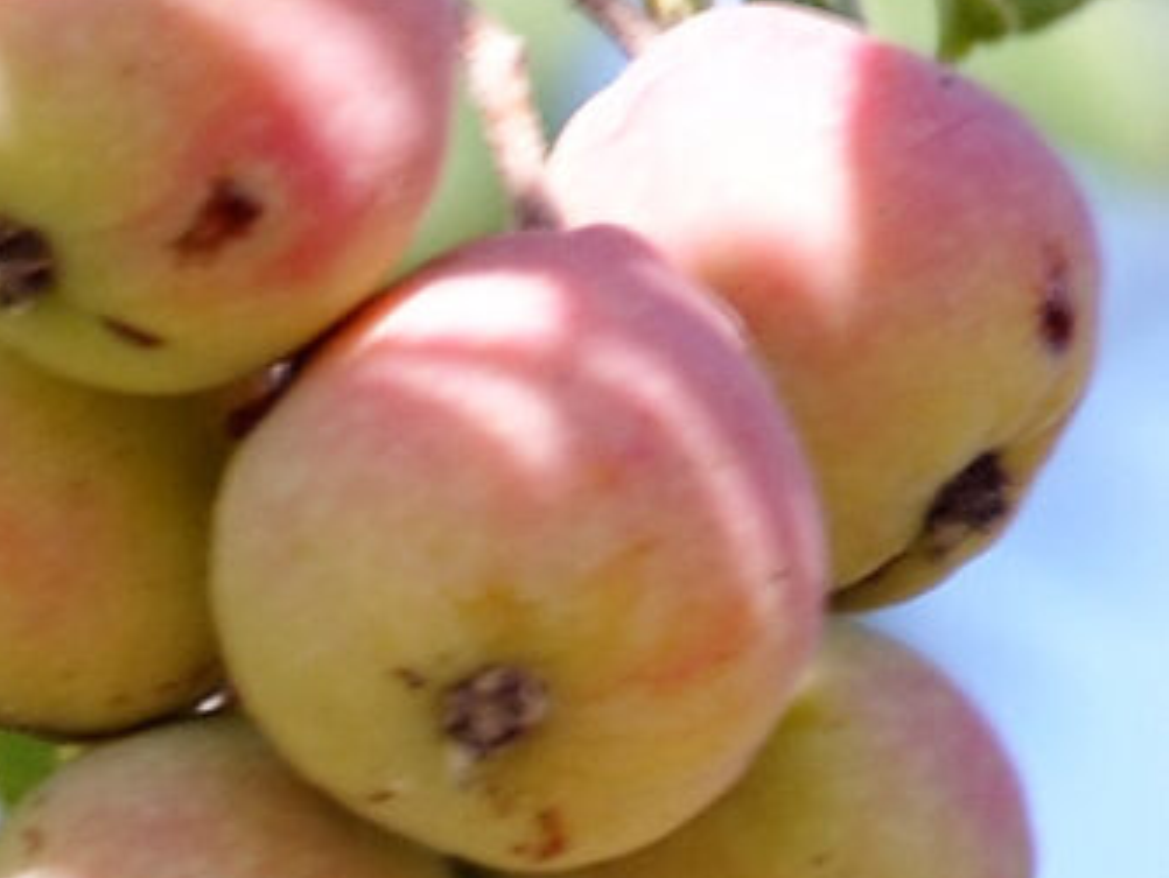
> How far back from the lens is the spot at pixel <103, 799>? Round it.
29 cm
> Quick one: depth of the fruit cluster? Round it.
29 cm
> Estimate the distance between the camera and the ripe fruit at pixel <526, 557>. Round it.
28 cm
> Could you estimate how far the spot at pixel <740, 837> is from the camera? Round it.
30 cm
